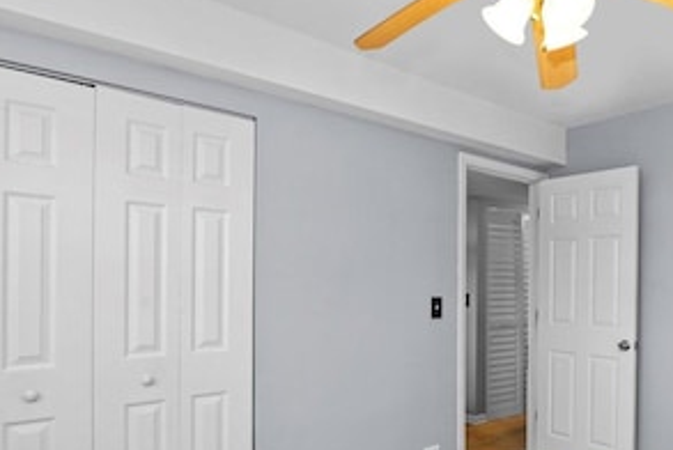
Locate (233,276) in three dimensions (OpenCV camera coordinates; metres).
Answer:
(-0.41, 0.25, 2.67)

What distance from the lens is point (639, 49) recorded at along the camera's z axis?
239 cm

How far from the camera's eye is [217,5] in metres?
2.59

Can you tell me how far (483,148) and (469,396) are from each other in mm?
2860

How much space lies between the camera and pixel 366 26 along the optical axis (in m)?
2.55

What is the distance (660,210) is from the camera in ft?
9.93

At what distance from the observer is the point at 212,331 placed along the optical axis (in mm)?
2613

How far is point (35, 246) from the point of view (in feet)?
7.69

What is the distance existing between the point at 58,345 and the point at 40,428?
0.30m

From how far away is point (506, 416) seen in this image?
496 cm

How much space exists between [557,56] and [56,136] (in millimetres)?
1847

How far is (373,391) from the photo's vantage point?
297 centimetres

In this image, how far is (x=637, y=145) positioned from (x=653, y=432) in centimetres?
191

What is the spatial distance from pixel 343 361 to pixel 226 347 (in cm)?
60

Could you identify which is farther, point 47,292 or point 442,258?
point 442,258

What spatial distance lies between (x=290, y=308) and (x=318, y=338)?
0.22m

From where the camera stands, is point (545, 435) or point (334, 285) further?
point (545, 435)

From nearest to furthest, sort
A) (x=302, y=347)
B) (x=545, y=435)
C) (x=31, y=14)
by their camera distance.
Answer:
(x=31, y=14)
(x=302, y=347)
(x=545, y=435)

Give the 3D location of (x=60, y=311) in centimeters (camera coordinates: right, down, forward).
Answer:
(-95, 34, 236)

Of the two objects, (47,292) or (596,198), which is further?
(596,198)

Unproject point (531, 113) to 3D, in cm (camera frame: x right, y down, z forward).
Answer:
(135, -76, 351)

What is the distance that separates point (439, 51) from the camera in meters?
2.72

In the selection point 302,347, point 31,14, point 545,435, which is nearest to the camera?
point 31,14
